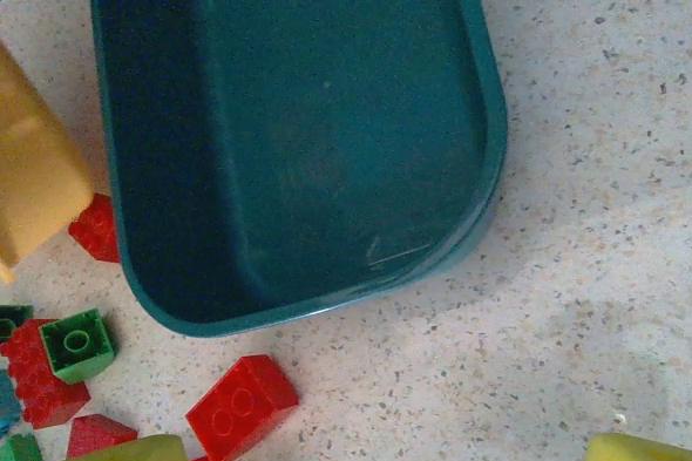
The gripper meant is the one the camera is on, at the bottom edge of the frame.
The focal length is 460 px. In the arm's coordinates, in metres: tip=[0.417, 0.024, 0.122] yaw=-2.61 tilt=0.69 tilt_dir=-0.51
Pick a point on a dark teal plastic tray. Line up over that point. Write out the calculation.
Dark teal plastic tray: at (294, 142)
Spot straight below the gripper: (484, 396)
Offset right in the image ≈ -0.091 m
Offset up in the image ≈ 0.127 m
Image right, in the arm's axes = (cos(yaw), sin(yaw)) = (cos(-2.61), sin(-2.61)) = (-0.862, -0.507)
Image up, in the arm's axes = (-sin(yaw), cos(yaw)) = (0.507, -0.862)
Move = offset right × image right + offset up × image up = -0.091 × (-0.862, -0.507) + 0.127 × (0.507, -0.862) = (0.143, -0.063) m
New position = tip + move = (0.417, 0.024) + (0.143, -0.063) = (0.560, -0.039) m
Length of the move = √(0.143² + (-0.063)²) = 0.156 m
Lined up already (within 0.02 m)? 0.156 ≥ 0.02, so no
